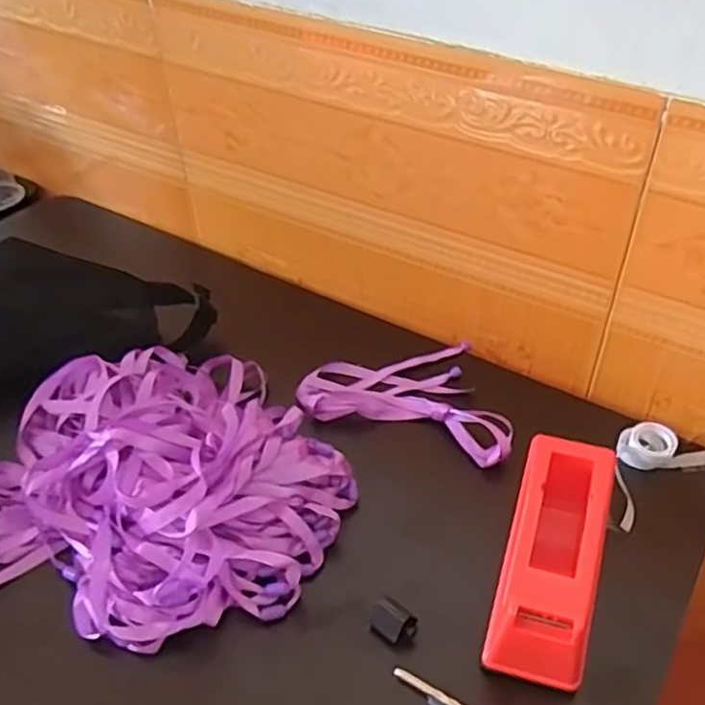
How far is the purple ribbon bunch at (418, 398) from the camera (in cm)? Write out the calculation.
Edges: (302, 379), (513, 440)
True span ≈ 19.0 cm
Apparent span = √((513 − 302)² + (440 − 379)²) = 220 px
Focal length ≈ 710 px
Depth = focal length × true span / apparent span = 710 × 19.0 / 220 = 61.3 cm
